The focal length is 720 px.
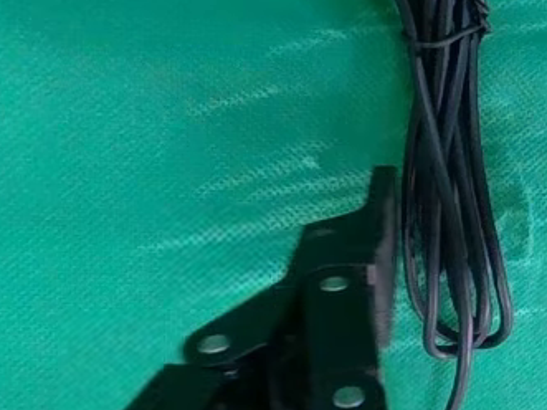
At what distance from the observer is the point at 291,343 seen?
119 mm

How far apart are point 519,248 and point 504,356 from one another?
3.1cm

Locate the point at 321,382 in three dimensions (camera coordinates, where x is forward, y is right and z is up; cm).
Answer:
(9.8, 0.7, -2.4)

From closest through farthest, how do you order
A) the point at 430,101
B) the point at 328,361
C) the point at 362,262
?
the point at 328,361
the point at 362,262
the point at 430,101

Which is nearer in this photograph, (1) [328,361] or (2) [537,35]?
(1) [328,361]

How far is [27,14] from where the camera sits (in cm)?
16.1

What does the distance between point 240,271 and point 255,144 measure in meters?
0.031

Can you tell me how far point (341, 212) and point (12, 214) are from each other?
71mm

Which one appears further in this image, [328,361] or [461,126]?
[461,126]

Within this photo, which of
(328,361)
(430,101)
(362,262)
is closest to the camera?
(328,361)

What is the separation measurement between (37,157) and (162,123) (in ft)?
0.088

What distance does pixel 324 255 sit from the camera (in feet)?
0.424

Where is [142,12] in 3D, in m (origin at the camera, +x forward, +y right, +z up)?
(0.162, -0.026, 0.041)

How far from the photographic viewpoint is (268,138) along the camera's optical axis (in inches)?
6.69

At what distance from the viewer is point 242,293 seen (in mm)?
179

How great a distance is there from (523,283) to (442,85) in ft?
0.197

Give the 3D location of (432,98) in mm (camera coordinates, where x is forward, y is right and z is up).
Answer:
(162, 36, 24)

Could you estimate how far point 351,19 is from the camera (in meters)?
0.163

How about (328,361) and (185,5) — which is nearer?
(328,361)

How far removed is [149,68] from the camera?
16.5 cm

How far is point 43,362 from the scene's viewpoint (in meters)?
0.182

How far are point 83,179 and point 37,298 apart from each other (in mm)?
29

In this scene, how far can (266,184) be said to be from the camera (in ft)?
0.567
